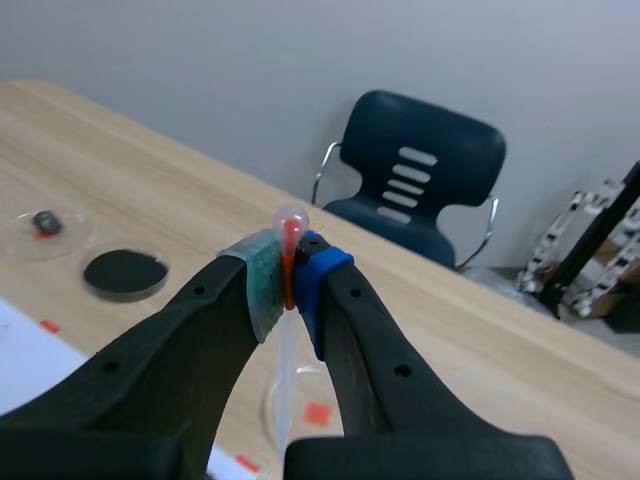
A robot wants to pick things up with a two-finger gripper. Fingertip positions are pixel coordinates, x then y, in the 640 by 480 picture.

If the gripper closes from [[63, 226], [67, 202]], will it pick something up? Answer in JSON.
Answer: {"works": false, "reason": "slips"}

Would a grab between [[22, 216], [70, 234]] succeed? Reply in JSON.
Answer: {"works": true}

